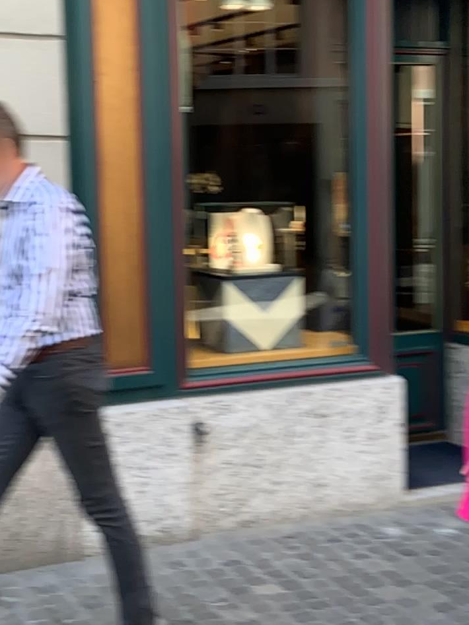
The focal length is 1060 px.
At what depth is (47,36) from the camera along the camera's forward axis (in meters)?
4.19

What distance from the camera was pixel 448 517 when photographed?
502 cm

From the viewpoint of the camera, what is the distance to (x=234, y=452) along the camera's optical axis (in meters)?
4.82

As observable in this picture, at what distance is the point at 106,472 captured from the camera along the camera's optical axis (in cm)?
337

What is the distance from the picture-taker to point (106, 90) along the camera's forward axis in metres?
4.39

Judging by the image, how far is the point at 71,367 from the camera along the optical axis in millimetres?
3197

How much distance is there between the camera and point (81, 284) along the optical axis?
3160 millimetres

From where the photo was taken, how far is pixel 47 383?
3.22 m

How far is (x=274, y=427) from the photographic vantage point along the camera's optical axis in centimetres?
490

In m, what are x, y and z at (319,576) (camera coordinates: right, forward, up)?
(0.33, 4.28, -1.04)
